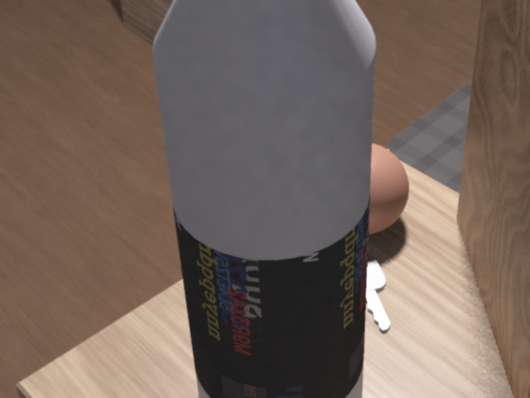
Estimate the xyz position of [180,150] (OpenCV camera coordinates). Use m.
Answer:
(-0.033, -0.019, 0.415)

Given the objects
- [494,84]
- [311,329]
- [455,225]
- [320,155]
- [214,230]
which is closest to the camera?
[320,155]

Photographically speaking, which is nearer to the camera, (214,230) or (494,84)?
(214,230)

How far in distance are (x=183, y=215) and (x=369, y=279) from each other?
214 millimetres

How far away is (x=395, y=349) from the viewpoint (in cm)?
59.4

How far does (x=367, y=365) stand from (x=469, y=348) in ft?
0.195

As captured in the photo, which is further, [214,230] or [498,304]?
[498,304]

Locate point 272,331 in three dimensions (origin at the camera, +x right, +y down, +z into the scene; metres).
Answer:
(0.003, 0.058, 0.465)

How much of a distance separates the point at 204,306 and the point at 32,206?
4.295 feet

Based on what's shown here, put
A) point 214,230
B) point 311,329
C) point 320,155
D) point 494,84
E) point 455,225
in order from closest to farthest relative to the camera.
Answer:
1. point 320,155
2. point 214,230
3. point 311,329
4. point 494,84
5. point 455,225

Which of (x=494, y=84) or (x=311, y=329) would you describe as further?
(x=494, y=84)

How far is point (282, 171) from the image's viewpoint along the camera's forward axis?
1.318 ft

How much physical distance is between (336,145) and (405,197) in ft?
0.793

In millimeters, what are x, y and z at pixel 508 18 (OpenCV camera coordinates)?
(119, -88, 514)

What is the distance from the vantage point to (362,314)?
501mm

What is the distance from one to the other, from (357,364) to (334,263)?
9.0cm

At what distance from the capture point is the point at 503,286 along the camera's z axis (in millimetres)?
566

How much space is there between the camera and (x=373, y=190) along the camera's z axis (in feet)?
2.046

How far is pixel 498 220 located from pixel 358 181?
0.160 metres

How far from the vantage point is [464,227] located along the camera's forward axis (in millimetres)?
647

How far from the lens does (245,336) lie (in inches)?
18.51

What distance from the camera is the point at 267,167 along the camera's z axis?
0.400m

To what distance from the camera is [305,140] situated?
394 mm
